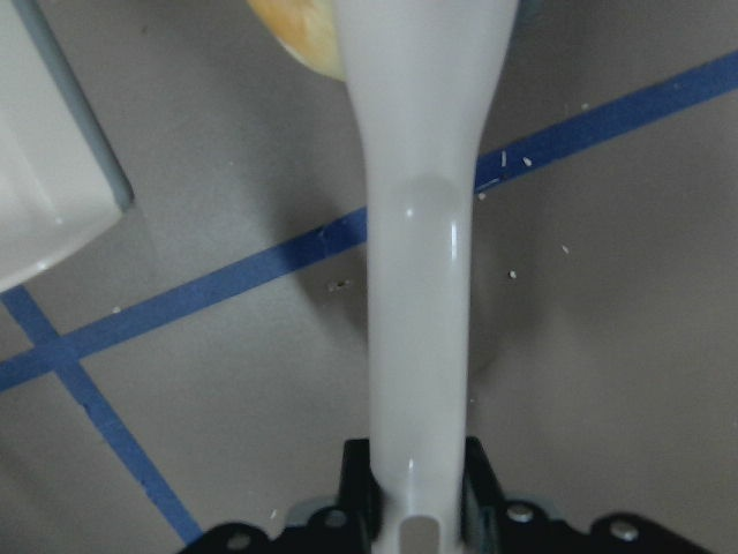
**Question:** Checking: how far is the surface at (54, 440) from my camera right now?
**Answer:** 18.9 cm.

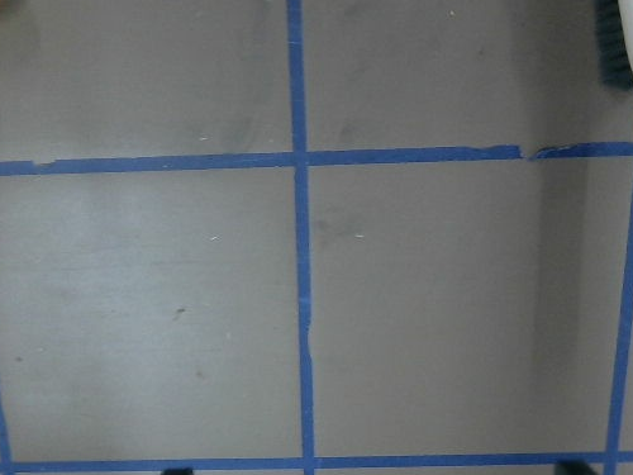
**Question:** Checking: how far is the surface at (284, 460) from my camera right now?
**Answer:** 46.0 cm.

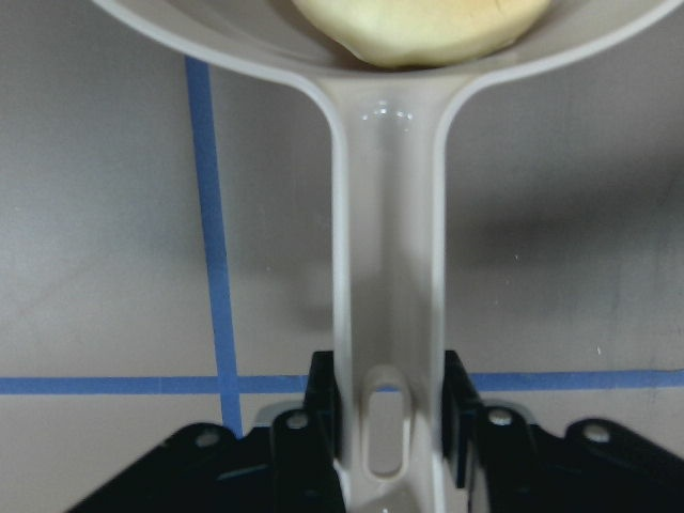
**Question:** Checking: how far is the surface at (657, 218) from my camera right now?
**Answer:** 22.5 cm.

